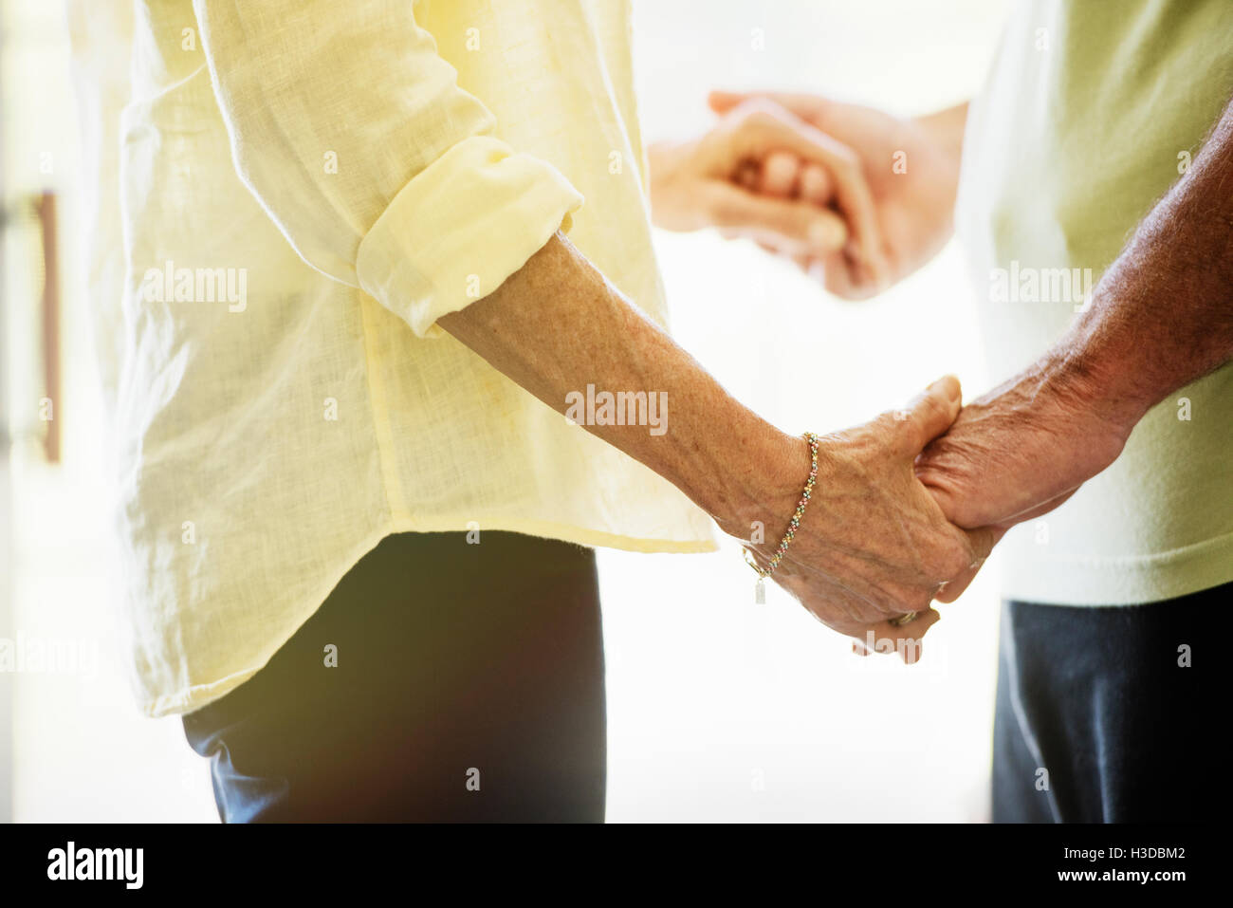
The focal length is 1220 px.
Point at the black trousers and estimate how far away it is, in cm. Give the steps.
Pixel: (424, 694)
Opposite edges: (213, 761), (602, 636)
Apparent size = sqrt((602 - 213)^2 + (761 - 636)^2) = 409 px
Real size: about 22.0 cm
Depth = focal length * real size / apparent size = 1220 * 22.0 / 409 = 65.6 cm
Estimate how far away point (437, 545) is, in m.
0.647
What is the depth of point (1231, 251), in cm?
69.9
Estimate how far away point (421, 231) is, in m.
0.559
